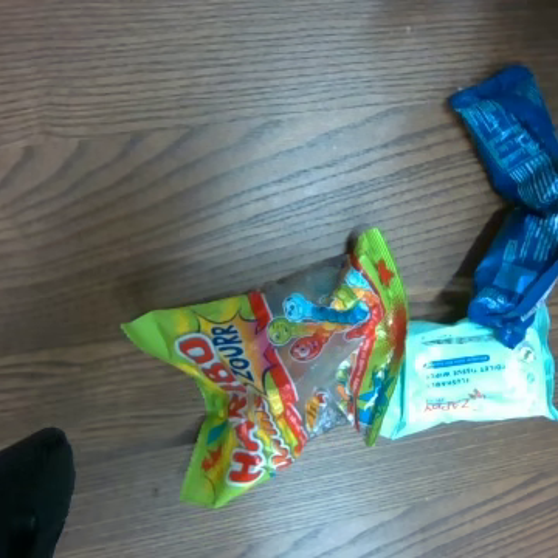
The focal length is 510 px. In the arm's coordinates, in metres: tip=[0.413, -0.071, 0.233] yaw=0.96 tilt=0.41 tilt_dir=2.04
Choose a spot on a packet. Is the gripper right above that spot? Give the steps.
Packet: at (471, 380)
Spot straight below the gripper: (259, 303)
Error right in the picture ≈ 0.140 m
Error up in the picture ≈ -0.055 m
Picture right, in the arm's axes = (cos(yaw), sin(yaw)) = (cos(0.96), sin(0.96)) = (0.574, 0.819)
Picture up, in the arm's axes = (-sin(yaw), cos(yaw)) = (-0.819, 0.574)
Move = error right * picture right + error up * picture up = 0.140 * (0.574, 0.819) + (-0.055) * (-0.819, 0.574) = (0.125, 0.083) m
Target = tip + move = (0.413, -0.071) + (0.125, 0.083) = (0.538, 0.012) m
Distance to move = sqrt(0.125^2 + 0.083^2) = 0.150 m
Lined up (within 0.02 m)? 0.150 >= 0.02, so no
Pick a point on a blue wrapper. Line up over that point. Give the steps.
Blue wrapper: at (502, 110)
Spot straight below the gripper: (259, 303)
Error right in the picture ≈ 0.152 m
Error up in the picture ≈ 0.119 m
Picture right, in the arm's axes = (cos(yaw), sin(yaw)) = (cos(0.96), sin(0.96)) = (0.574, 0.819)
Picture up, in the arm's axes = (-sin(yaw), cos(yaw)) = (-0.819, 0.574)
Move = error right * picture right + error up * picture up = 0.152 * (0.574, 0.819) + 0.119 * (-0.819, 0.574) = (-0.010, 0.193) m
Target = tip + move = (0.413, -0.071) + (-0.010, 0.193) = (0.403, 0.122) m
Distance to move = sqrt((-0.010)^2 + 0.193^2) = 0.193 m
Lined up to begin with (within 0.02 m)? 0.193 >= 0.02, so no
